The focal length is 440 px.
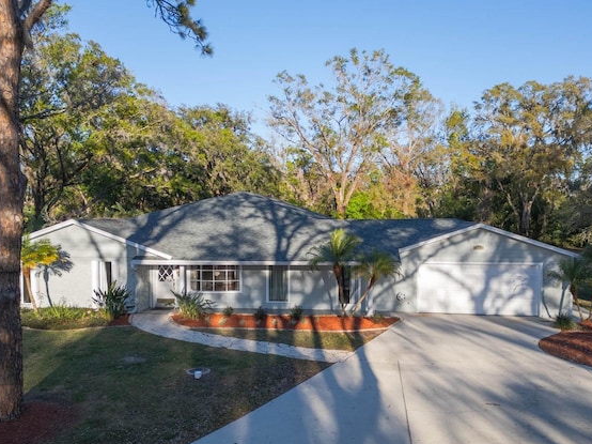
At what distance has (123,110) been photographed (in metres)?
24.3

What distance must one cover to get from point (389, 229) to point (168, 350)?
11.2 meters

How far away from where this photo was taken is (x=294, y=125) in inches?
1396

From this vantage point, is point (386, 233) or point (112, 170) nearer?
point (386, 233)

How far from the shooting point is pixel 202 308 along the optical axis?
48.8ft

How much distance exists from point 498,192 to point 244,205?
25040mm

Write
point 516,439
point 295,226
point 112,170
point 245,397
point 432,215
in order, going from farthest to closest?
point 432,215, point 112,170, point 295,226, point 245,397, point 516,439

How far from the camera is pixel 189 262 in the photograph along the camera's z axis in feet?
50.7

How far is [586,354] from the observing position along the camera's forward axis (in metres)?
10.2

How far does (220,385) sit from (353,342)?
445cm

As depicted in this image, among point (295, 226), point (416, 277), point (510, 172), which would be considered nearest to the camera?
point (416, 277)

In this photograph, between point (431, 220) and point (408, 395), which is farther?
point (431, 220)

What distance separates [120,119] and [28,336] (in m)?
14.4

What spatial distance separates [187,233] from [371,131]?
20719mm

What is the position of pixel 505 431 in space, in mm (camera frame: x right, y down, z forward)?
(3234, 3226, 6577)

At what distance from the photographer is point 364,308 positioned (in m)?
16.0

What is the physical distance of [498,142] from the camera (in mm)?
32900

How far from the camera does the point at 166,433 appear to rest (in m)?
6.51

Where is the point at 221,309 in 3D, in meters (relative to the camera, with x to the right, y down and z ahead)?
(-2.71, 3.21, 16.09)

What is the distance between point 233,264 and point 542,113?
90.4 ft

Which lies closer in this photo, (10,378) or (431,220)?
(10,378)

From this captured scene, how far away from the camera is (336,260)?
1383cm

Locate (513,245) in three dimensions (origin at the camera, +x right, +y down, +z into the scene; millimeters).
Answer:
(7685, 830, 15213)
